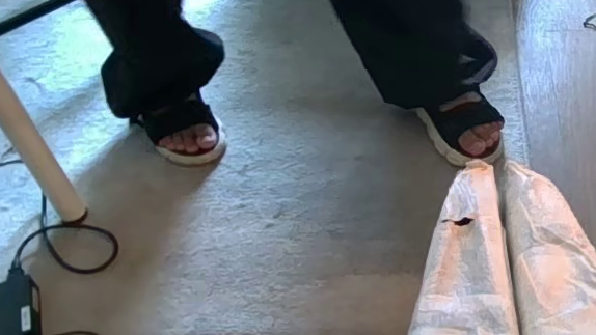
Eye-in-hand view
How far into the scene is pixel (281, 159), counting from the camera?

118.9 centimetres

how far is it pixel (468, 83) to pixel (56, 201)

66.9 centimetres

In this image, which is closer: pixel (468, 83) or pixel (37, 77)?

Pixel (468, 83)

For this image, is pixel (416, 165) less than 170 centimetres away from the camera? Return a boolean.

True

How far are pixel (37, 77) and pixel (163, 202) from each other?

49.5 centimetres

